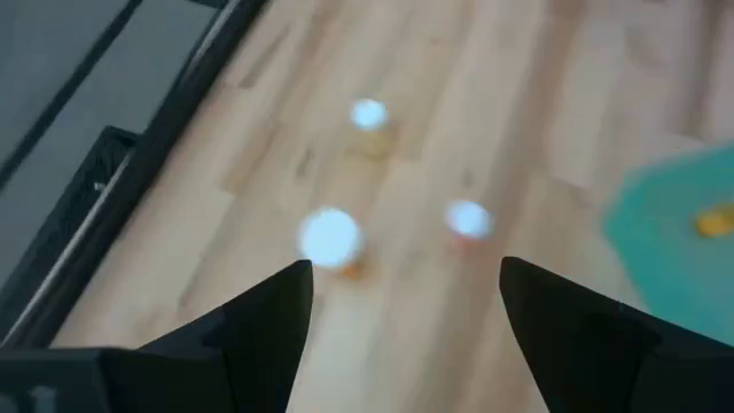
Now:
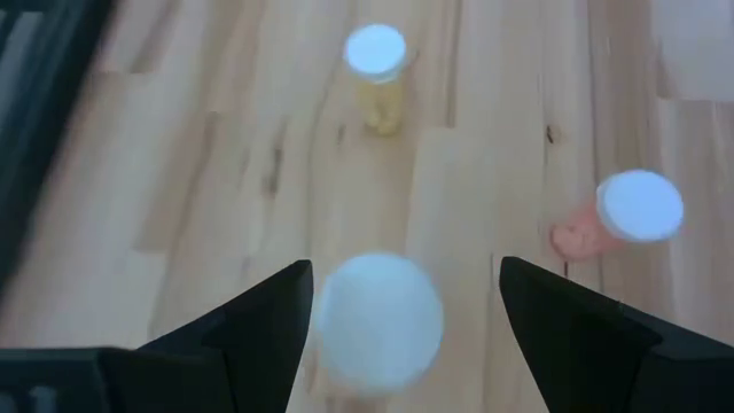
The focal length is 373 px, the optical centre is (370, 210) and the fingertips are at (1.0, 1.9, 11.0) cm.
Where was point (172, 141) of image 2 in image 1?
[252, 133]
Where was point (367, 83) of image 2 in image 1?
[360, 129]
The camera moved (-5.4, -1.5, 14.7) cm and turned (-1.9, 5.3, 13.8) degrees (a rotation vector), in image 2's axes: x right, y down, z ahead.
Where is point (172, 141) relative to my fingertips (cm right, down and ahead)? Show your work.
In image 1: (252, 133)
Lens distortion: small
With the camera's turn undone = (252, 133) rotated by (1.9, -5.3, -13.8) degrees = (195, 153)
Shift in x = 195 − 172 = 23 px
Pixels from centre = 195 − 370 = -175 px
Depth = (focal length × move right − pixels from centre × move ahead) / shift = (373 × (-5.4) − (-175) × 14.7) / 23 = (-2014.2 − (-2572.5)) / 23 = 558.3 / 23 = 24.3 cm
Right of the camera = (x − centre x) × depth / focal length = (172 − 370) × 24.3 / 373 = -12.9 cm
Down from the camera = (y − centre y) × depth / focal length = (141 − 210) × 24.3 / 373 = -4.5 cm
Offset = (right, down, depth) − fingertips = (-12.9, -4.5, 24.3) − (1.0, 1.9, 11.0) = (-13.9, -6.4, 13.3) cm
Would closing now pinch that exact spot? no
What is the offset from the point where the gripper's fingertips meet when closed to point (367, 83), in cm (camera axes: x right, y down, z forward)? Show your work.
In image 1: (360, 129)
Lens distortion: small
With the camera's turn undone = (360, 129) rotated by (1.9, -5.3, -13.8) degrees = (304, 124)
Shift in x = 304 − 367 = -63 px
Pixels from centre = 304 − 370 = -66 px
Depth = (focal length × move right − pixels from centre × move ahead) / shift = (373 × (-5.4) − (-66) × 14.7) / (-63) = (-2014.2 − (-970.2)) / (-63) = -1044 / (-63) = 16.6 cm
Right of the camera = (x − centre x) × depth / focal length = (367 − 370) × 16.6 / 373 = -0.1 cm
Down from the camera = (y − centre y) × depth / focal length = (83 − 210) × 16.6 / 373 = -5.7 cm
Offset = (right, down, depth) − fingertips = (-0.1, -5.7, 16.6) − (1.0, 1.9, 11.0) = (-1.1, -7.6, 5.6) cm
Would closing now pinch that exact spot? no
